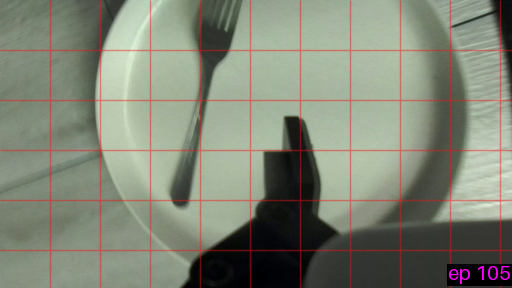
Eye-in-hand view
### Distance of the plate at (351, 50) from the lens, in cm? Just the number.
27.6

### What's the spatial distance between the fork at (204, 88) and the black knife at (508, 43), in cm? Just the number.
20.3

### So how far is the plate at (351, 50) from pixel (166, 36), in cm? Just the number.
13.1

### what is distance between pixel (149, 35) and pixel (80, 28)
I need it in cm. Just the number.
5.7

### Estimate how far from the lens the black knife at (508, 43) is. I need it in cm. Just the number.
25.9

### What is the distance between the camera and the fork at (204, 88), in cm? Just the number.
29.9

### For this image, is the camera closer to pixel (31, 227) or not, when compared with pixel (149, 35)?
No

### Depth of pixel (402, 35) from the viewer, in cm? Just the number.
26.7

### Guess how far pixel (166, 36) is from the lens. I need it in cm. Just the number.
29.3

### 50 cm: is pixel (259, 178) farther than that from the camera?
No

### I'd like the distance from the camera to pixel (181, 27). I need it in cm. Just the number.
29.0

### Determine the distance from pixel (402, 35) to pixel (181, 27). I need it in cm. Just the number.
15.1

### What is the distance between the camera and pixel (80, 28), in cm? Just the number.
30.6

